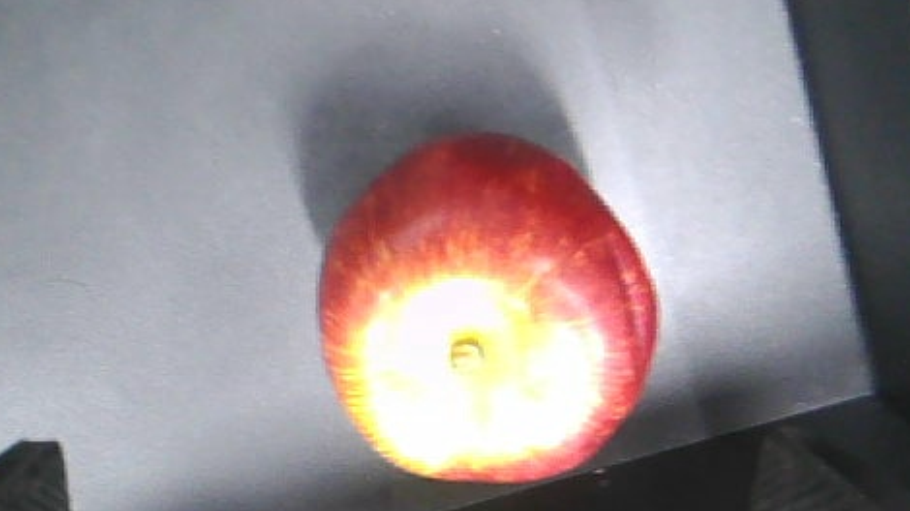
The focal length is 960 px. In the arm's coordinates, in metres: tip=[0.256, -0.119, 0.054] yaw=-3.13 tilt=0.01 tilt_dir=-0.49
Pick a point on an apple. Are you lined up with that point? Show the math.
Apple: at (490, 297)
Going straight down, the gripper lands at: (414, 300)
Offset right in the image ≈ 0.014 m
Offset up in the image ≈ 0.002 m
Image right, in the arm's axes = (cos(yaw), sin(yaw)) = (cos(-3.13), sin(-3.13)) = (-1.000, -0.012)
Image up, in the arm's axes = (-sin(yaw), cos(yaw)) = (0.012, -1.000)
Move = offset right × image right + offset up × image up = 0.014 × (-1.000, -0.012) + 0.002 × (0.012, -1.000) = (-0.014, -0.002) m
Target = tip + move = (0.256, -0.119) + (-0.014, -0.002) = (0.242, -0.121) m
Length of the move = √((-0.014)² + (-0.002)²) = 0.014 m
Lined up (within 0.02 m)? 0.014 < 0.02, so yes
